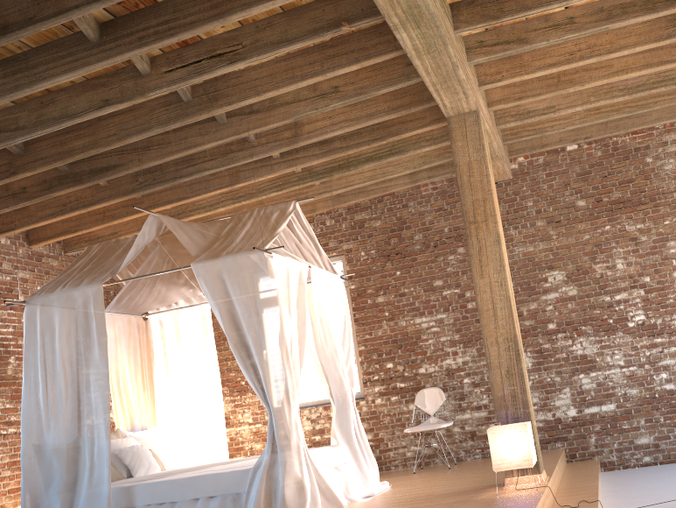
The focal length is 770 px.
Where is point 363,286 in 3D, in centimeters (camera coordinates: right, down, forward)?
(32, 40, 940)

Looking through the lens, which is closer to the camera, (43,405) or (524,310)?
(43,405)

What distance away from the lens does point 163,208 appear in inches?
331

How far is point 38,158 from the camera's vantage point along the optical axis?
22.1 feet

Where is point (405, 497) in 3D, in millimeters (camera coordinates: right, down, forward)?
(580, 2062, 6434)

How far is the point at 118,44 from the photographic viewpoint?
5.19 m

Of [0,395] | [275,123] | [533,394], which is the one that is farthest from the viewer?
[533,394]

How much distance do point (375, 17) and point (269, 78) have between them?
1.18 m

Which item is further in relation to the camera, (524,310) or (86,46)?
(524,310)

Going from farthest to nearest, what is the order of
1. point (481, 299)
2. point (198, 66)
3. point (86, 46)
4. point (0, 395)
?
1. point (0, 395)
2. point (481, 299)
3. point (198, 66)
4. point (86, 46)

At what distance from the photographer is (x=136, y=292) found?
7.77 metres

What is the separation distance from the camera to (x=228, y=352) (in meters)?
9.87

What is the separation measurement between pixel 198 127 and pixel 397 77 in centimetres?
183

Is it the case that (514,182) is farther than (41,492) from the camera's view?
Yes

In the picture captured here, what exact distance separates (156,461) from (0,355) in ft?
7.18

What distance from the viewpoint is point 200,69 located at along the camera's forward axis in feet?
18.5

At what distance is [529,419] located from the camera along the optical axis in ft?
19.8

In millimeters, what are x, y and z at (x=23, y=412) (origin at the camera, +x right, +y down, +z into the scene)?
(-2538, 1285, 6396)

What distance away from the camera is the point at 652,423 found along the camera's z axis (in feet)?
26.6

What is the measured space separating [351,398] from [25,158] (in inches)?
139

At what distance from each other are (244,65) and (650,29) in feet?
11.1

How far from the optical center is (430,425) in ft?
27.2

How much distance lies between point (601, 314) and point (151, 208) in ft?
16.6
